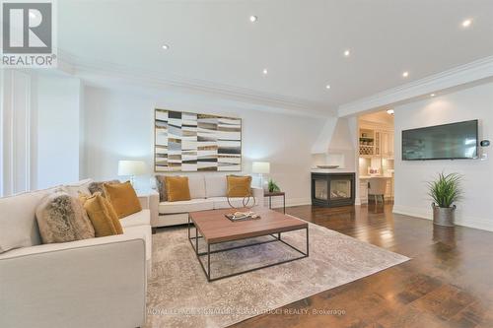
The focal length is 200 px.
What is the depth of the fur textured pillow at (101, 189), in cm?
243.8
